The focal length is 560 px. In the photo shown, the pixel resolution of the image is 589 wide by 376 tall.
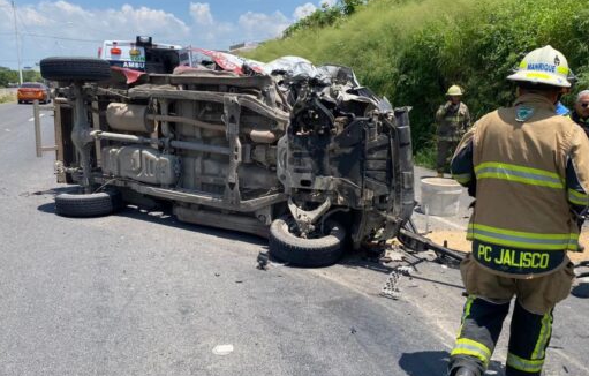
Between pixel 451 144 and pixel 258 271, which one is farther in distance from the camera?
pixel 451 144

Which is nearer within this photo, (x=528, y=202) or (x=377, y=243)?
(x=528, y=202)

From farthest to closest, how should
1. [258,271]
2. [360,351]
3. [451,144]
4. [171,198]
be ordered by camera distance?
[451,144], [171,198], [258,271], [360,351]

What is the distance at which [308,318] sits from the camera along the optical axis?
411 centimetres

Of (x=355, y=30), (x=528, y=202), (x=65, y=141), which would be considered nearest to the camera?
(x=528, y=202)

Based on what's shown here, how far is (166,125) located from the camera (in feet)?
21.7

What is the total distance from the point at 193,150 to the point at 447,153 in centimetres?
504

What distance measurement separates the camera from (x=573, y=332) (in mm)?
3997

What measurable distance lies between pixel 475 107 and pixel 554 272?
835 cm

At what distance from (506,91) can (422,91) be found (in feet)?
10.4

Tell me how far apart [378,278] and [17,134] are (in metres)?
15.5

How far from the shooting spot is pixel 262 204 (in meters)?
5.85

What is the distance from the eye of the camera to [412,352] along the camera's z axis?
361 cm

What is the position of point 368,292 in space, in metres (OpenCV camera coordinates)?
(0.62, 0.87, 4.67)

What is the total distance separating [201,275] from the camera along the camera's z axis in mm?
5017

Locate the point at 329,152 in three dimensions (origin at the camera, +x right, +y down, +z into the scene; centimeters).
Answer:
(33, -33, 538)

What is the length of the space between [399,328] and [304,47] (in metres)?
21.9

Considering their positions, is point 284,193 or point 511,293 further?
point 284,193

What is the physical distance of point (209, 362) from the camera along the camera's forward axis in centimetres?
343

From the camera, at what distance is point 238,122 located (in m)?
5.92

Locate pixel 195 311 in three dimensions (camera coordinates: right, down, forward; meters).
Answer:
(-0.74, 0.92, 4.20)

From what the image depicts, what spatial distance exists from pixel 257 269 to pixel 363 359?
1895mm

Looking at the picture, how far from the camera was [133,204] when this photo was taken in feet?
24.8
